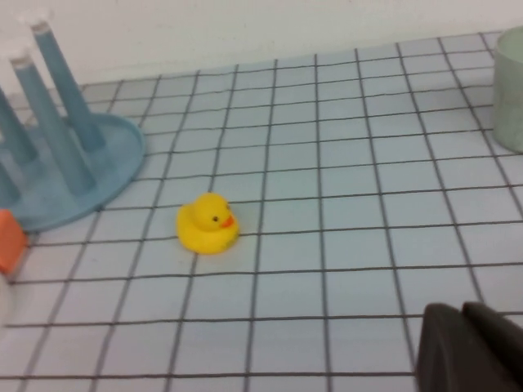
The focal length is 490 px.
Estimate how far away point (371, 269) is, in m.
0.321
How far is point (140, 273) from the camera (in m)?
0.345
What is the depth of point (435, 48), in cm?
53.0
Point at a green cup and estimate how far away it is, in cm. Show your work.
Pixel: (509, 48)
Endpoints: (508, 30), (508, 149)
Size in pixels = 149 - 30 = 119 px
Actual size ≈ 9.0 cm
Distance = focal length × actual size / size in pixels = 490 × 9.0 / 119 = 37.1 cm
